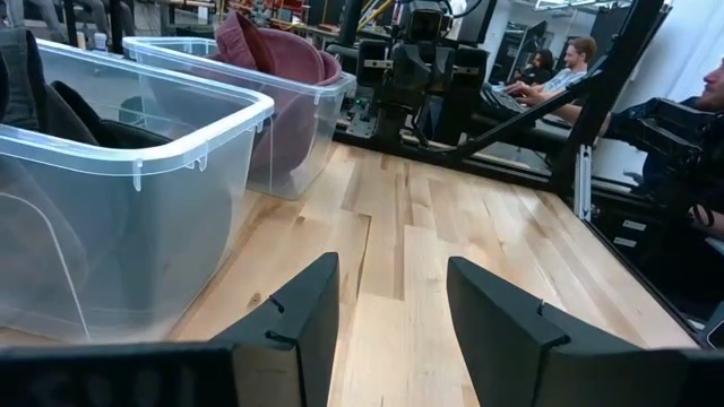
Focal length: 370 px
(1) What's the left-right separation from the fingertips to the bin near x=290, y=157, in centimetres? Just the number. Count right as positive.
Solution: -10.4
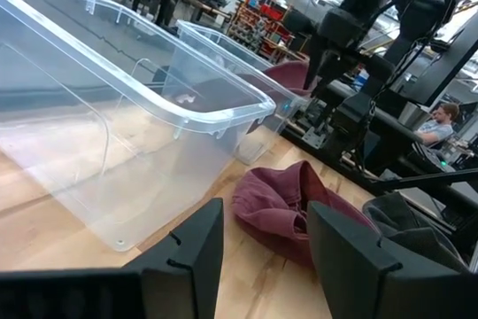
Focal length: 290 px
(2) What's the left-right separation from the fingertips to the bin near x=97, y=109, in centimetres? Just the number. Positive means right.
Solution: -11.5
